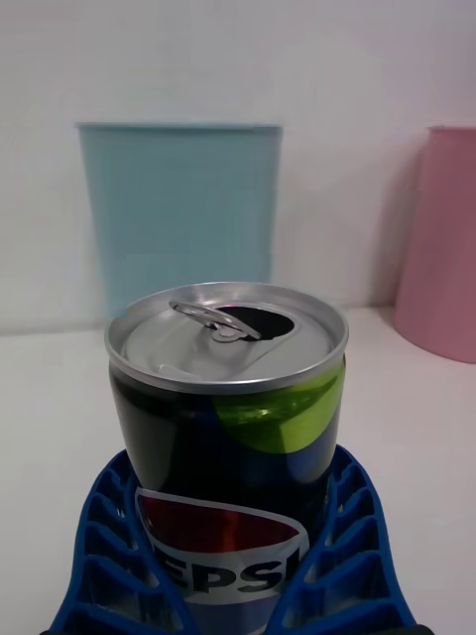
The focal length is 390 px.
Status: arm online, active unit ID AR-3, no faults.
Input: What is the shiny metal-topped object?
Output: an opened soda can
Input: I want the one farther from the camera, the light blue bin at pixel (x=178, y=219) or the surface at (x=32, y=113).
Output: the surface at (x=32, y=113)
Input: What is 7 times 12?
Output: It's 84
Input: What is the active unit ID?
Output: The active unit ID is AR-3.
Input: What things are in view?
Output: a Pepsi can, a light blue bin, a pink bin, blue gripper fingers
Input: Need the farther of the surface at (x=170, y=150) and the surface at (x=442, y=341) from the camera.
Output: the surface at (x=442, y=341)
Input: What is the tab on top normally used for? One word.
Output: Opening
